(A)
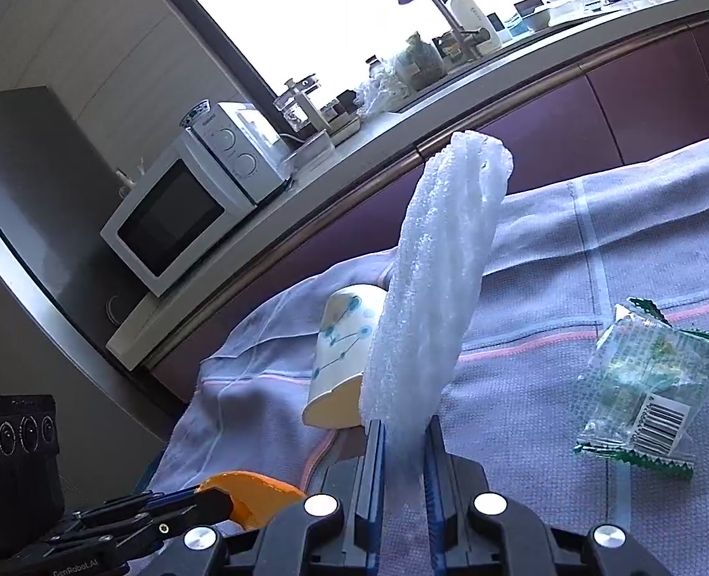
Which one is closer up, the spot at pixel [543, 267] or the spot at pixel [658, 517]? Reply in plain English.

Of the spot at pixel [543, 267] and the spot at pixel [658, 517], the camera is closer to the spot at pixel [658, 517].

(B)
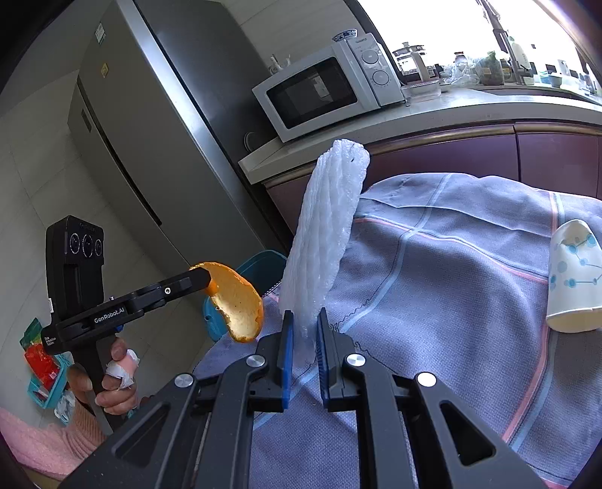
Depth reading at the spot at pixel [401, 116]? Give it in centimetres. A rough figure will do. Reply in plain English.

From where the picture was taken, the spot at pixel [401, 116] is about 40 cm away.

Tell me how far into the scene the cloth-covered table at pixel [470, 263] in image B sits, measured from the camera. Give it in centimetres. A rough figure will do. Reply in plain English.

The depth of the cloth-covered table at pixel [470, 263] in image B is 16 cm.

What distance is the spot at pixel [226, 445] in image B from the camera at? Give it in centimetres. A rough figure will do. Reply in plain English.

Relative to the camera, the spot at pixel [226, 445] in image B sits at a depth of 4 cm.

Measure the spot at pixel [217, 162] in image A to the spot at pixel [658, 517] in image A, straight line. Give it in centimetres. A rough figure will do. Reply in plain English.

Measured point to point, the spot at pixel [217, 162] in image A and the spot at pixel [658, 517] in image A are 89 cm apart.

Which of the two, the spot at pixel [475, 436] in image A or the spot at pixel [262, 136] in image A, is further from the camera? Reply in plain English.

Of the pair the spot at pixel [475, 436] in image A and the spot at pixel [262, 136] in image A, the one farther out is the spot at pixel [262, 136] in image A.

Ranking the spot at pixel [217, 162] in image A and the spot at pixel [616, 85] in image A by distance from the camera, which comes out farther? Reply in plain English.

Checking the spot at pixel [217, 162] in image A against the spot at pixel [616, 85] in image A, the farther from the camera turns out to be the spot at pixel [217, 162] in image A.

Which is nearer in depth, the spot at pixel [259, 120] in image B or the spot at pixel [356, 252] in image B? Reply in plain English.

For the spot at pixel [259, 120] in image B versus the spot at pixel [356, 252] in image B, closer to the camera is the spot at pixel [356, 252] in image B.

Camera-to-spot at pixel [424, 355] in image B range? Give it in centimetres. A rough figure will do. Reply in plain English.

The camera is separated from the spot at pixel [424, 355] in image B by 14 cm.

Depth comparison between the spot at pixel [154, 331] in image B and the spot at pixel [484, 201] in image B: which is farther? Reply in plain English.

Comparing how far the spot at pixel [154, 331] in image B and the spot at pixel [484, 201] in image B are from the camera, the farther is the spot at pixel [154, 331] in image B.

